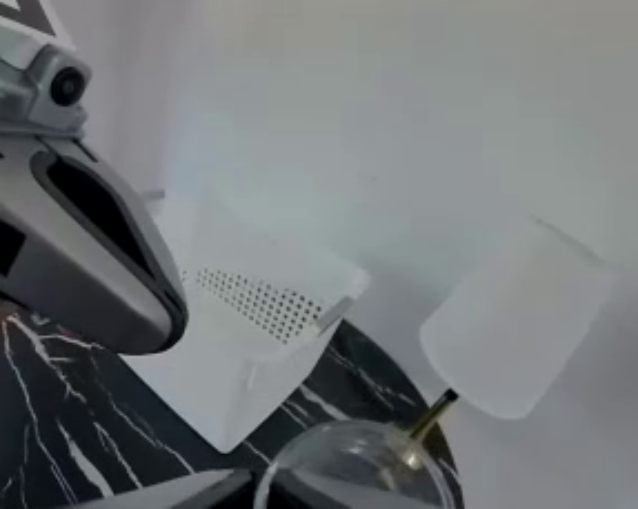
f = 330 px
How far does pixel [507, 310] lie from the point of view of this shot?
(1) 30.3 cm
(2) 15.3 cm
(3) 60.3 cm
(1)
Please tell me the depth of pixel [530, 247] as seen from the camera.
(1) 49.2 cm
(2) 81.0 cm
(3) 18.2 cm
(4) 29.9 cm
(4)
Depth reading at pixel [463, 21]?
(1) 87.8 cm
(2) 49.2 cm
(2)
How far is pixel [359, 83] located from pixel [141, 114]?
(1) 93.8 cm
(2) 204.1 cm
(3) 444.5 cm
(4) 967.7 cm
(1)
